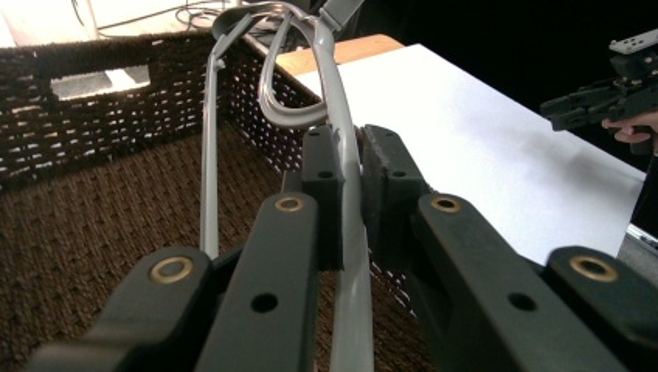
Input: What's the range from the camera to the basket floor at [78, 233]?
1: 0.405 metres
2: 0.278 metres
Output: 2
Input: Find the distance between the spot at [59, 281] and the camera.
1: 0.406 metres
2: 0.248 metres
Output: 2
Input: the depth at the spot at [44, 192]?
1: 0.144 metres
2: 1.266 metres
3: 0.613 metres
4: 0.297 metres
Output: 4
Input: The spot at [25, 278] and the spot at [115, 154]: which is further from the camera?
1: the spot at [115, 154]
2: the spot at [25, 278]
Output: 1
